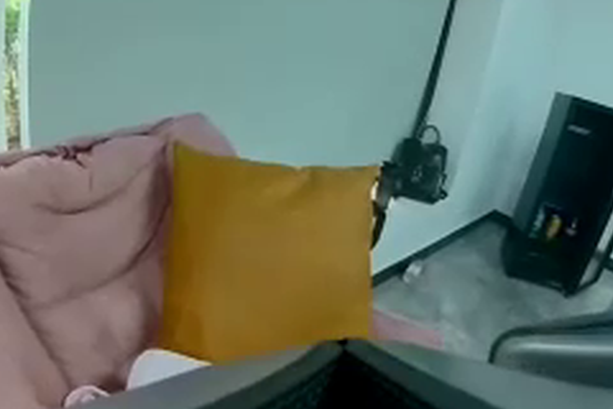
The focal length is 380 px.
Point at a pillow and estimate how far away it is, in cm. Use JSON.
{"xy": [266, 246], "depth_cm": 60.8}
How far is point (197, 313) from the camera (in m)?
0.56
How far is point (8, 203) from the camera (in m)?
0.44
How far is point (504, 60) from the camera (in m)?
1.80
